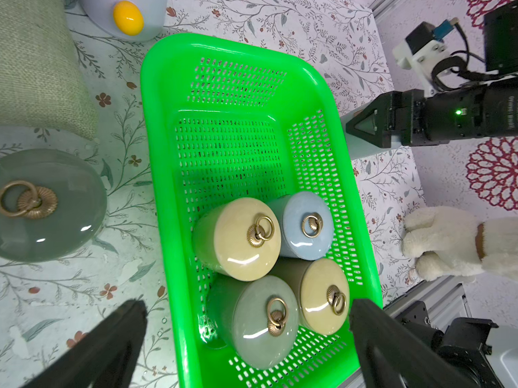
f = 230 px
Operator: Which sideways move, left or right, lines the gripper up with the bright green basket at [246, 135]?
Robot: left
Operator: Straight-line from the fingertips, is the green canister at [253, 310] further than 3.7 in away? Return a boolean.
Robot: True
Operator: Answer down or up: on screen, which way is the bright green basket at [246, 135] from the green canister?
Robot: up
Operator: When the bright green basket at [246, 135] is moved over to the green canister, does it end up farther from the camera or closer to it?
Robot: closer
